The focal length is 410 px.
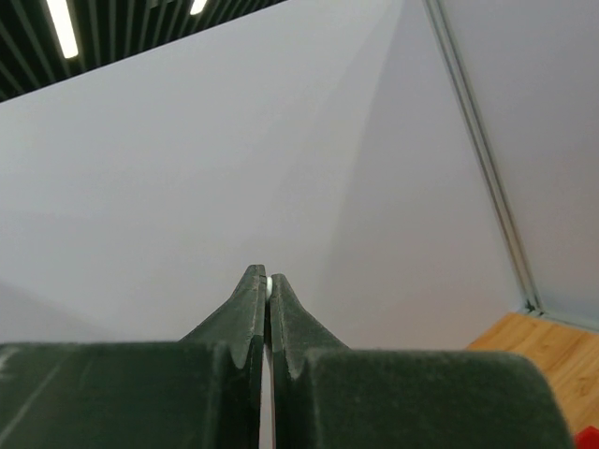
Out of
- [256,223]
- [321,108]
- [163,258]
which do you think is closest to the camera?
[163,258]

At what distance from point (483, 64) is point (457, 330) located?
64.6 centimetres

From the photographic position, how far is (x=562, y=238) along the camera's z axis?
0.998 m

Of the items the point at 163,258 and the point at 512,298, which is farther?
the point at 512,298

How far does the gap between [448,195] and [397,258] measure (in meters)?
0.212

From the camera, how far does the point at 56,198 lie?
0.663 m

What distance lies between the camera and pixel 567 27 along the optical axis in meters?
0.786

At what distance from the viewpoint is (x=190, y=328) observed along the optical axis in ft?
2.516

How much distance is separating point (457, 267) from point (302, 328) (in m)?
1.037

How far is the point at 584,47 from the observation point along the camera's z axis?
0.779 metres

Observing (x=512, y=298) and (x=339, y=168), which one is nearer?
(x=339, y=168)

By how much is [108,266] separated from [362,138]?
0.592 metres

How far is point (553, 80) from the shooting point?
0.850 m

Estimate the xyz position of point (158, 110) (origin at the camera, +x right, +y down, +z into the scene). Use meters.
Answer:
(-0.261, -0.210, 0.730)

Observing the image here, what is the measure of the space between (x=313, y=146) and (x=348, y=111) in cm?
11.8

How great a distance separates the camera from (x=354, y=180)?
91.0 cm

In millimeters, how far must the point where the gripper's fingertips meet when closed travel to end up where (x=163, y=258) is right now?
643

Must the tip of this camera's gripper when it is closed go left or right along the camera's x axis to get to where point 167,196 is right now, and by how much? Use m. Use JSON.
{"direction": "left", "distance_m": 0.237}

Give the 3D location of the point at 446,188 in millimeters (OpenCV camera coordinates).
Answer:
(360, -88, 1022)

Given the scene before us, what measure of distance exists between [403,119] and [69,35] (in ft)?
10.559

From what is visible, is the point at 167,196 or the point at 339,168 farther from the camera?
the point at 339,168

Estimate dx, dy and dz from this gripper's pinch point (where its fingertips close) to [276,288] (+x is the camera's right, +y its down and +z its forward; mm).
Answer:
(4, 0, -24)

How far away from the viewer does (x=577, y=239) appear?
3.171 feet

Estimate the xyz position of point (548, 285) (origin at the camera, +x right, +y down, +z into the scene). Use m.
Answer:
(0.647, 0.160, 1.090)

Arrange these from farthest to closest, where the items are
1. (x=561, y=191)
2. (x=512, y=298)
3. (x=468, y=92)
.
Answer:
1. (x=512, y=298)
2. (x=468, y=92)
3. (x=561, y=191)

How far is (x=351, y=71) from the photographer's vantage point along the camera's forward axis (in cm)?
89.7

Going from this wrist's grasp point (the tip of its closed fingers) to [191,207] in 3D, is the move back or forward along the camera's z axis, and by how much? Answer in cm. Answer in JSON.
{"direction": "forward", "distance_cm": 61.3}
